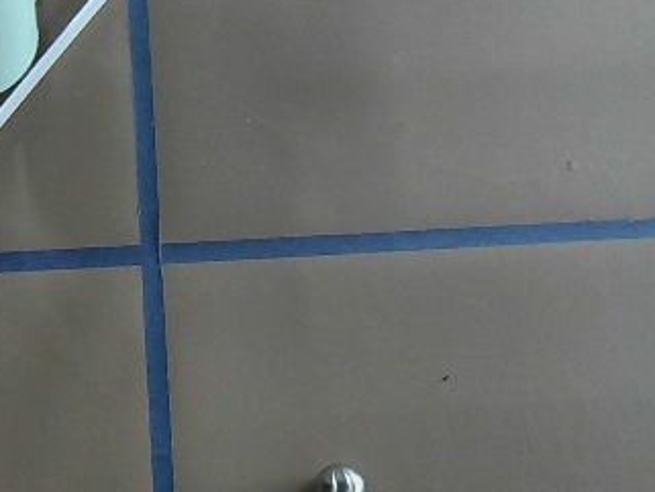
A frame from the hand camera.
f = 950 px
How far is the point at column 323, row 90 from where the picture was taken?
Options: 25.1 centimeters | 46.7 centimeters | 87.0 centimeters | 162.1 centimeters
46.7 centimeters
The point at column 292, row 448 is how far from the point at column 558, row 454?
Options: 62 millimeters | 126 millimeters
126 millimeters
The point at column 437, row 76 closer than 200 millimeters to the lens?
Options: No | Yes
No
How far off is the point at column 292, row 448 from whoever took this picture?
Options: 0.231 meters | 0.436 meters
0.436 meters
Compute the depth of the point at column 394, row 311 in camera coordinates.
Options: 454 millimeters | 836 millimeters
454 millimeters
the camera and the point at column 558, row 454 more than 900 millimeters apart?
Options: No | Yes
No
